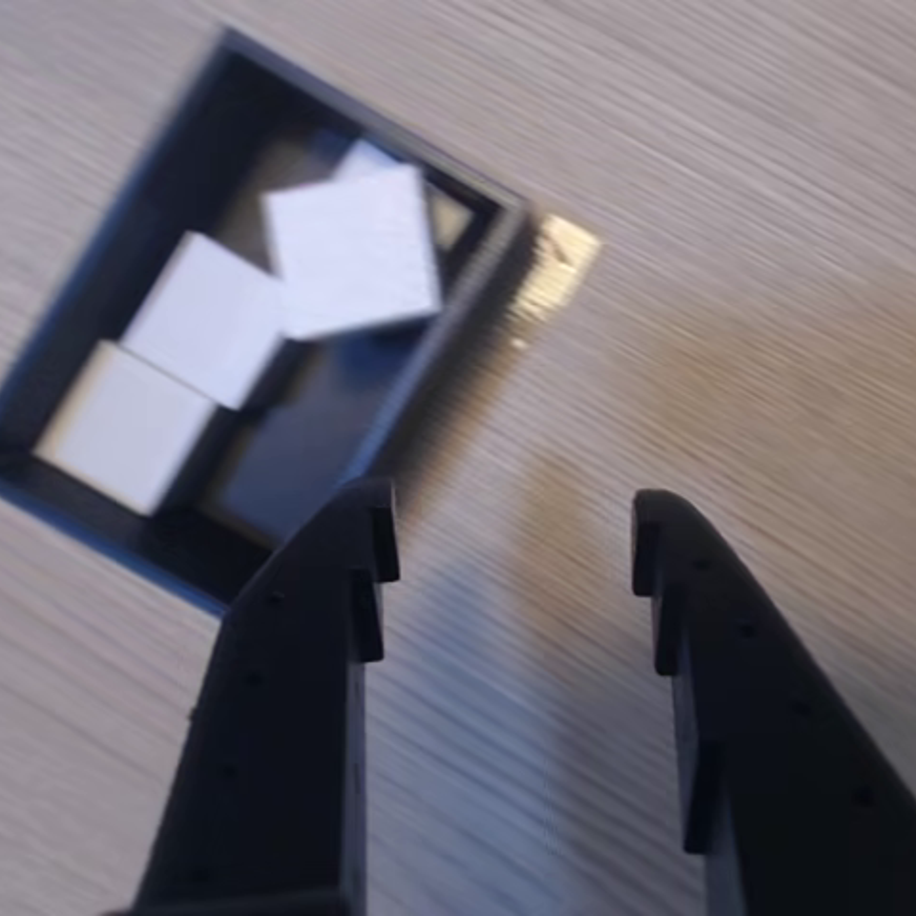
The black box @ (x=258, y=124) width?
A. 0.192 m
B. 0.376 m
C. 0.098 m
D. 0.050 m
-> C
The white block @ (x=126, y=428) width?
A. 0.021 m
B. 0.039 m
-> B
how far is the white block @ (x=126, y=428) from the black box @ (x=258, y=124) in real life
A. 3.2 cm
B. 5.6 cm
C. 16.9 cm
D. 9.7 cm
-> D
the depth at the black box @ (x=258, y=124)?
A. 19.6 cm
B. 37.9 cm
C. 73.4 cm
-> A
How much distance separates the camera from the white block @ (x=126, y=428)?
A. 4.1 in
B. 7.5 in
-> B
